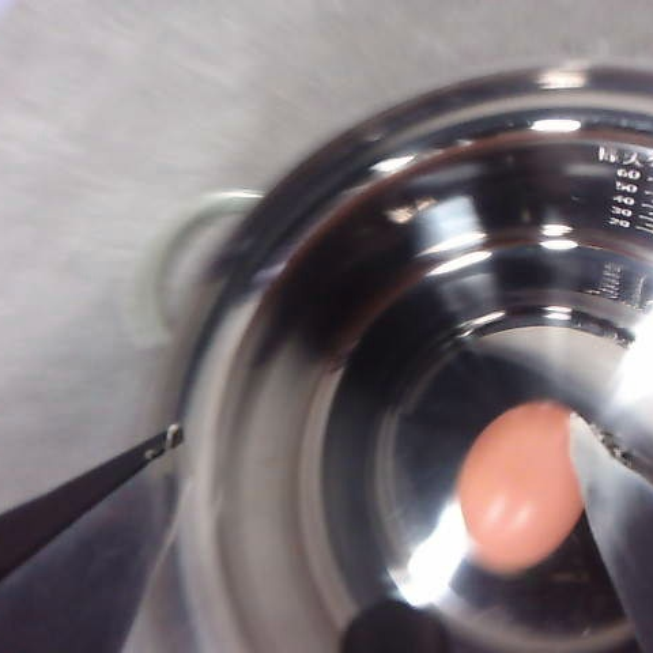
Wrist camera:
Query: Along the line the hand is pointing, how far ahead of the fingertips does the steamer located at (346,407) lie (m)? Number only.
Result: 0.105
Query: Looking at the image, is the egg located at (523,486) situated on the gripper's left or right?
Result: right
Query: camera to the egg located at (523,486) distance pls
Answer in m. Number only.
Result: 0.201
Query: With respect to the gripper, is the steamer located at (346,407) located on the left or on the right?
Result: left
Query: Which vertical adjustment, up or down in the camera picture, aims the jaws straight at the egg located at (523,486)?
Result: down
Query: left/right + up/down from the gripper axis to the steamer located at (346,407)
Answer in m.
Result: left by 0.015 / down by 0.049
